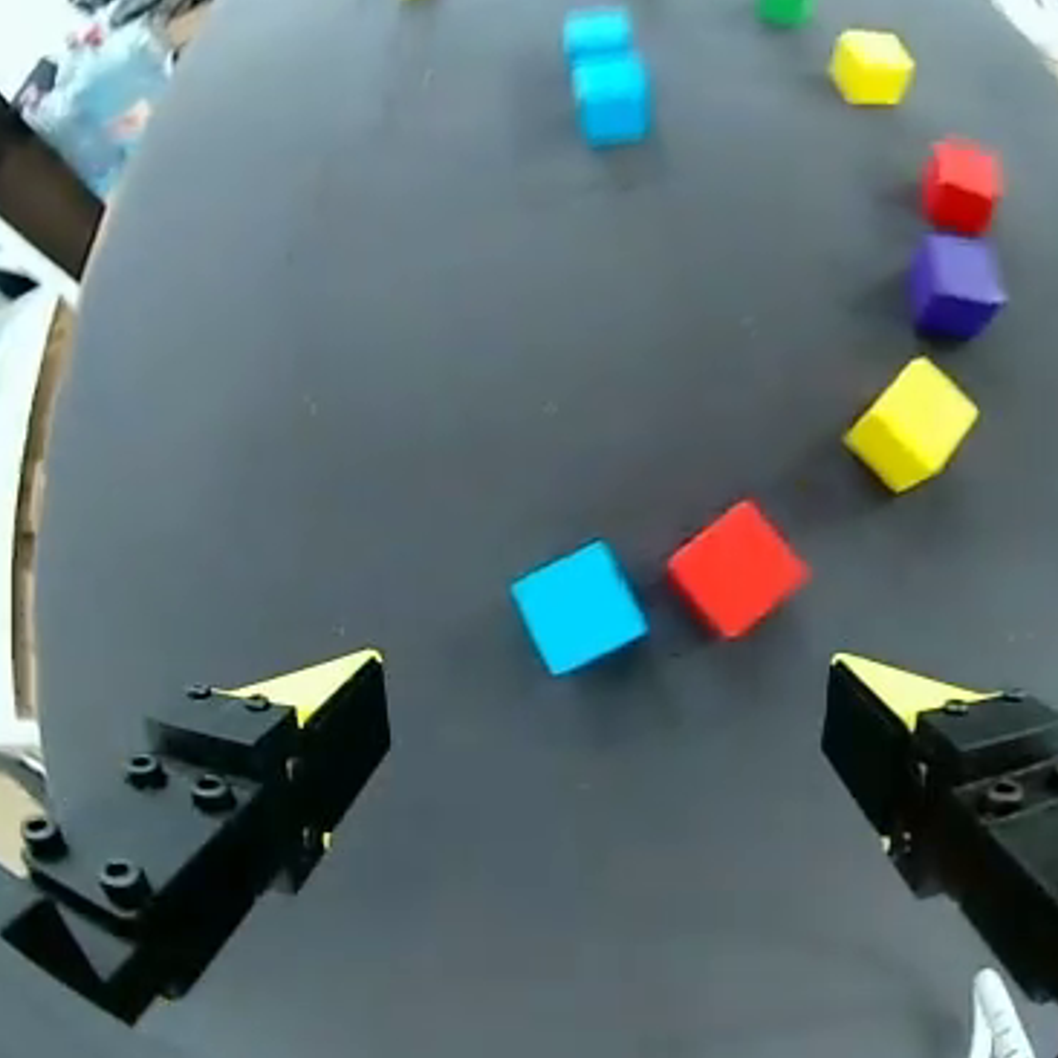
[request] In the real world, how wide is the blue cube @ (582,608), in cm? Digits only.
[reply] 3.3
[request] Depth estimate for the blue cube @ (582,608), please. Report lengths in cm. Digits only.
[reply] 17.2
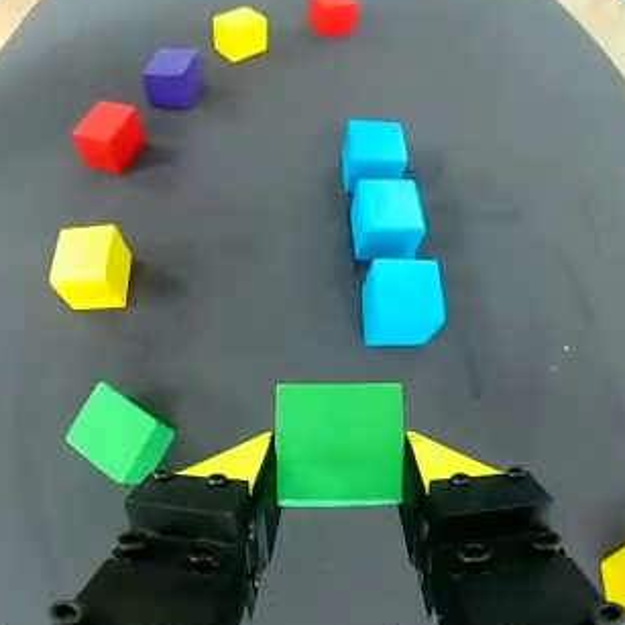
[request] In the real world, how wide is the green cube @ (338,442), in cm? Digits only.
[reply] 3.0
[request] Depth estimate for the green cube @ (338,442), please. Report lengths in cm. Digits only.
[reply] 9.4
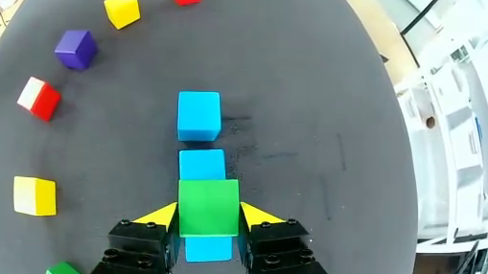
[request] Depth estimate for the green cube @ (208,206), please. Report lengths in cm. Digits only.
[reply] 9.1
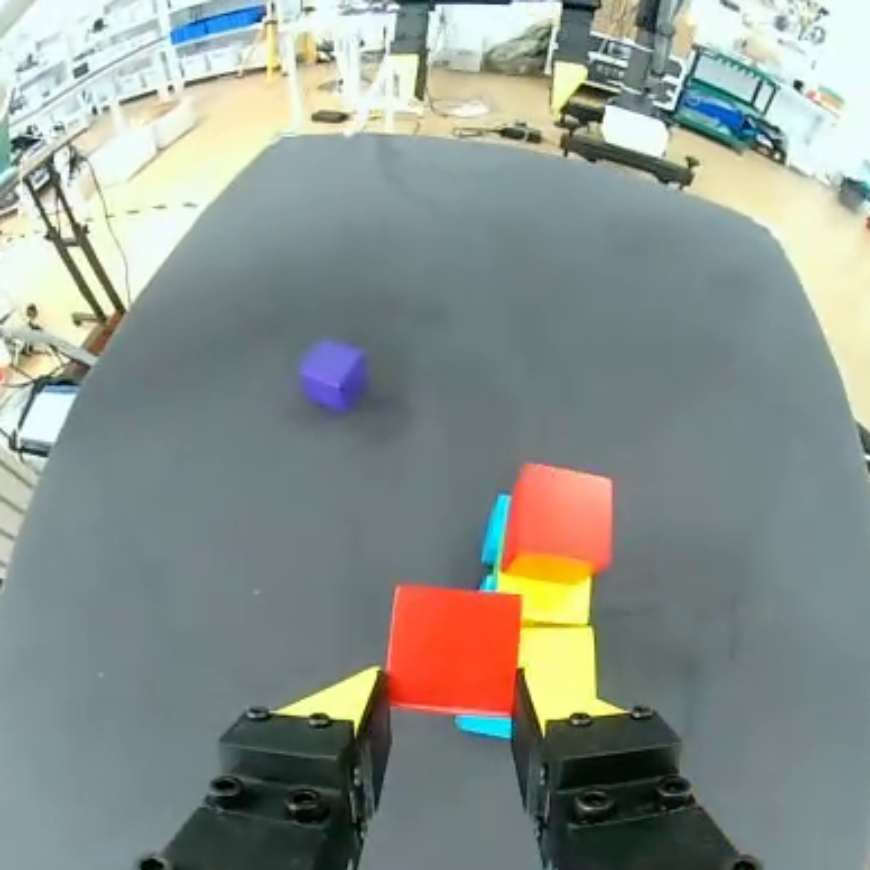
[request] Depth estimate for the red cube @ (456,644), please. Report lengths in cm. Digits only.
[reply] 10.7
